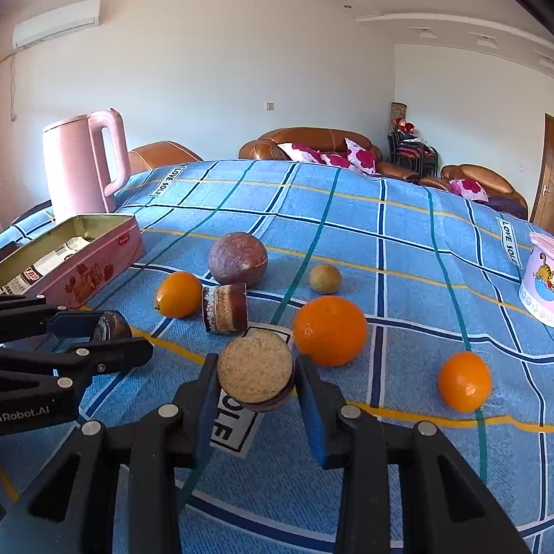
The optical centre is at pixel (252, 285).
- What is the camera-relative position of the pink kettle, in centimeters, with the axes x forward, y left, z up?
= (35.5, 31.3, 23.4)
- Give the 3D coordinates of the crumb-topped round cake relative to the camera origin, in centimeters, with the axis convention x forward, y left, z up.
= (10.4, 0.0, -3.1)
